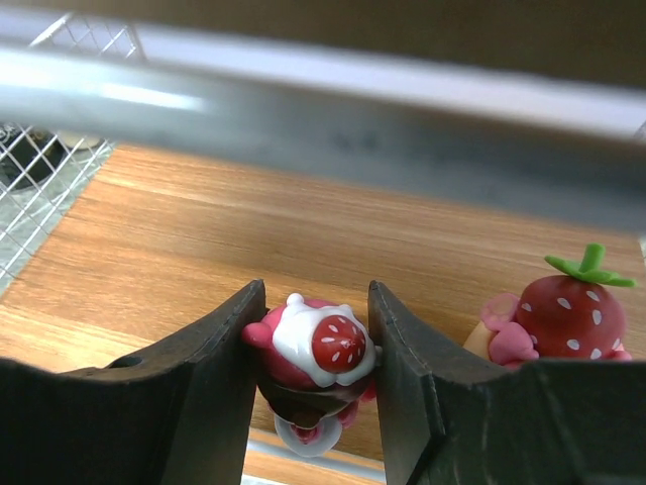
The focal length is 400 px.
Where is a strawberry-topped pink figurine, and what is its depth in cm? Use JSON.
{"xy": [317, 353], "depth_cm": 10.4}
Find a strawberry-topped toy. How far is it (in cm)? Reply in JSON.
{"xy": [563, 315], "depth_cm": 12.0}
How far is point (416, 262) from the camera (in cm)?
18.9
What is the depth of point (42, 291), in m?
0.179
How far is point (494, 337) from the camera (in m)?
0.143
